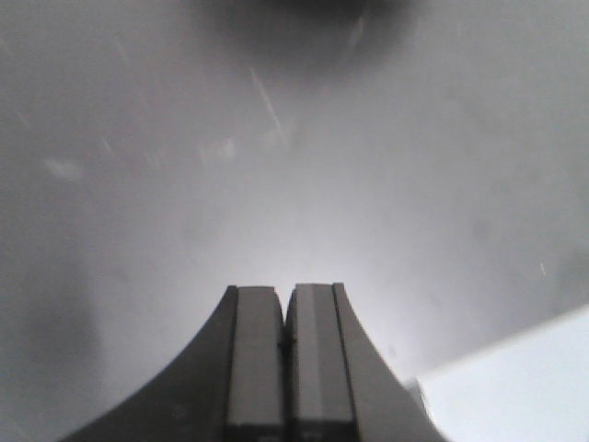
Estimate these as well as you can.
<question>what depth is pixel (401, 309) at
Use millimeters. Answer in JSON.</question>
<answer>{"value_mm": 304}</answer>
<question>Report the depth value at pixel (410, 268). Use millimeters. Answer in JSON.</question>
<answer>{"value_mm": 315}</answer>
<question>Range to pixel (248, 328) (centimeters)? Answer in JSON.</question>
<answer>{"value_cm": 9.3}</answer>
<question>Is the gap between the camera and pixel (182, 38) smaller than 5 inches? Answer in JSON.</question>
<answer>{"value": false}</answer>
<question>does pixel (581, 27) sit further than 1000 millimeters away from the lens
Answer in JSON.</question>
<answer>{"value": false}</answer>
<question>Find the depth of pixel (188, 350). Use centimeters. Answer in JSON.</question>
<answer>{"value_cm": 8.7}</answer>
